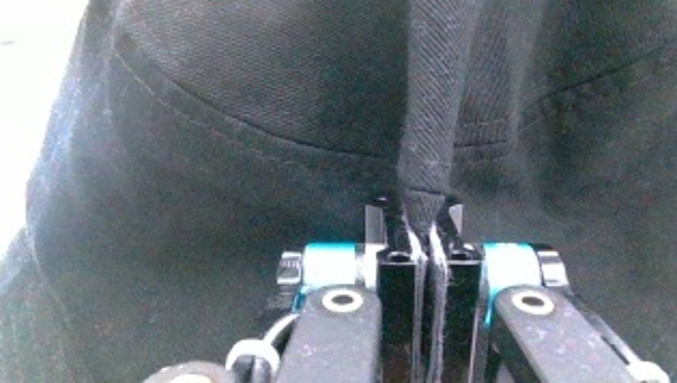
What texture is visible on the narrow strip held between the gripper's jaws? Diagonal ribbed weave
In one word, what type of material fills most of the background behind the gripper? Fabric
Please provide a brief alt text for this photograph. A robotic gripper with bright blue parts pinches a strip of dark, stitched fabric.
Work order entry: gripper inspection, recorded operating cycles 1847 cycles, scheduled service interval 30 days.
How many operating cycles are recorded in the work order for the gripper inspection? The work order records 1847 operating cycles.
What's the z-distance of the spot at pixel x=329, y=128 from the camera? 0.117 meters
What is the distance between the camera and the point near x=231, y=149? 0.117 meters
